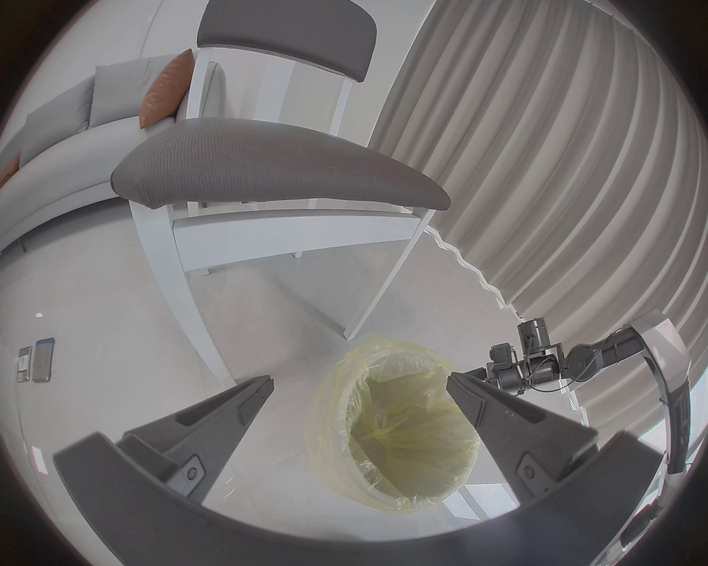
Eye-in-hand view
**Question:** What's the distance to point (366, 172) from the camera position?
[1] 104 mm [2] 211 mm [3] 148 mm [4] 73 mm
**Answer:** [3] 148 mm

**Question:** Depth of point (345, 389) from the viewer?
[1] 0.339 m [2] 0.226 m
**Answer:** [2] 0.226 m

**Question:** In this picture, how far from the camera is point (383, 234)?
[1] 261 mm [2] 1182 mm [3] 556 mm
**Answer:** [1] 261 mm

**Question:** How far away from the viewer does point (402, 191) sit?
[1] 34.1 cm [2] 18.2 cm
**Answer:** [2] 18.2 cm

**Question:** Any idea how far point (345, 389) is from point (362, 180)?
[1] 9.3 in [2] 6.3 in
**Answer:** [1] 9.3 in

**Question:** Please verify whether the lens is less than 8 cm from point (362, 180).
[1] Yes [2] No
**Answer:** [2] No

